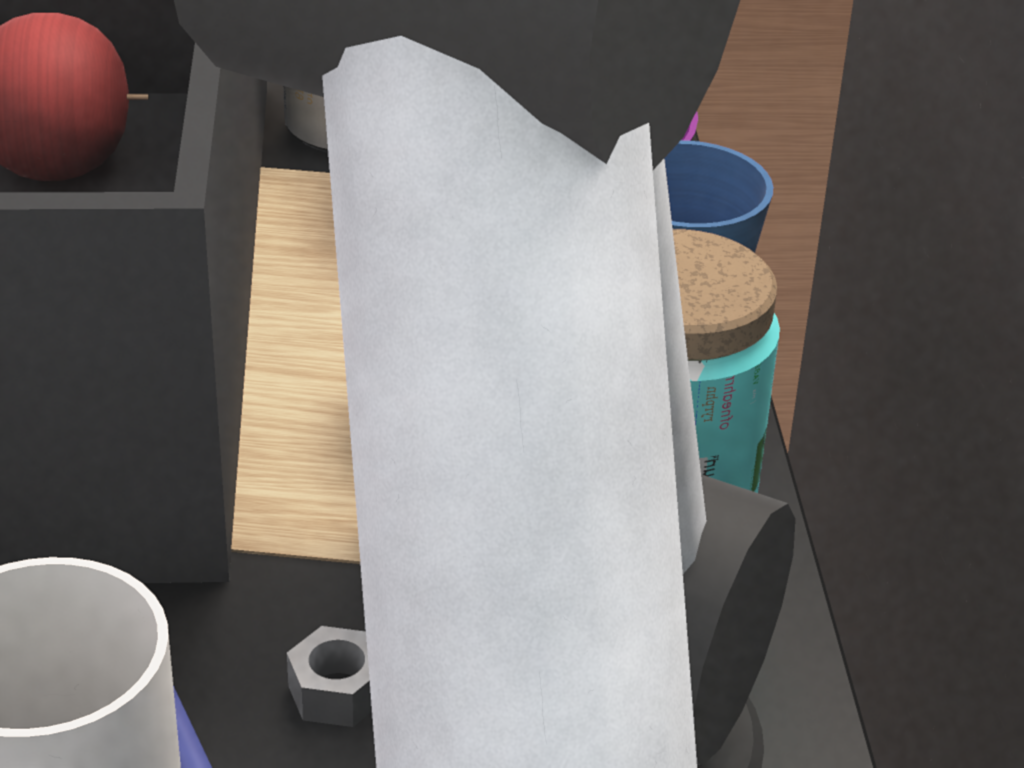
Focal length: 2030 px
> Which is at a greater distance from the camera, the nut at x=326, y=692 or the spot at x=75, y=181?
the spot at x=75, y=181
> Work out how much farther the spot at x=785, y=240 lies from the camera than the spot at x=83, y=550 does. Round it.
186 cm
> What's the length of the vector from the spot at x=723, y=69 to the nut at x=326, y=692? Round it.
240 cm
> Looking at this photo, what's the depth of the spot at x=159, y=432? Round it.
75 cm
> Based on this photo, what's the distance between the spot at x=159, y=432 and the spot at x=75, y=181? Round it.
31 cm
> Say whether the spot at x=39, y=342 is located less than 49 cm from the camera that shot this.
no
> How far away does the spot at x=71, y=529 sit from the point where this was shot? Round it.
77 cm
